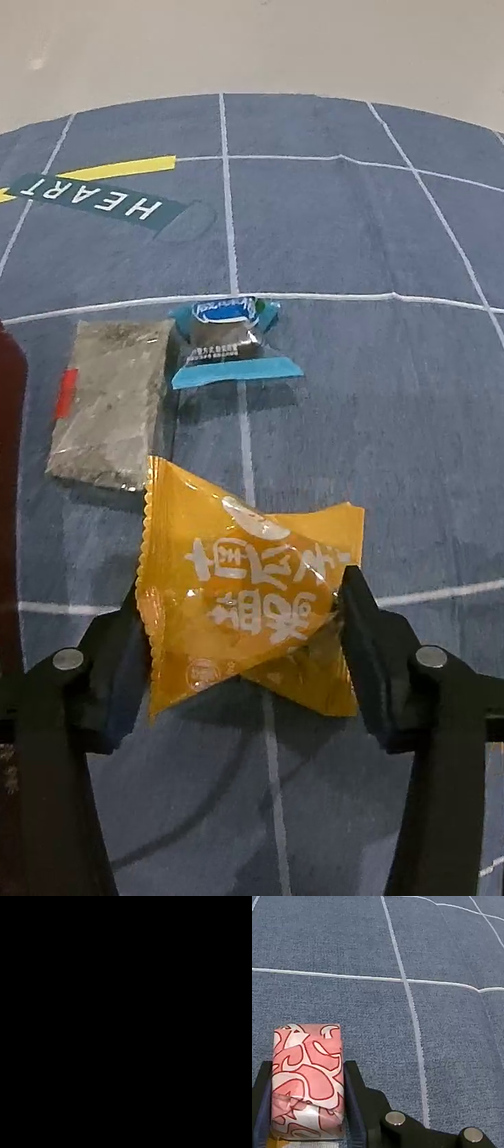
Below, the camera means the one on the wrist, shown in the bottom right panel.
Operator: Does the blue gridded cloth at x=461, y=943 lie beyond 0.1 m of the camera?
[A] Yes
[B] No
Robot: [A]
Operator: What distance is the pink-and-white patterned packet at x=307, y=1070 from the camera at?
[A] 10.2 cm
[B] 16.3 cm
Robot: [A]
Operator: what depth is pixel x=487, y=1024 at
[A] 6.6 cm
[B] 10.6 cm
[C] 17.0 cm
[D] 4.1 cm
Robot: [C]
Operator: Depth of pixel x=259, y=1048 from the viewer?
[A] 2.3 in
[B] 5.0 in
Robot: [B]
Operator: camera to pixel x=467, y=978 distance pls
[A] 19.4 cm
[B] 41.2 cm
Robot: [A]
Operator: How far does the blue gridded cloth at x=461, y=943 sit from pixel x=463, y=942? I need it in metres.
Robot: 0.004 m
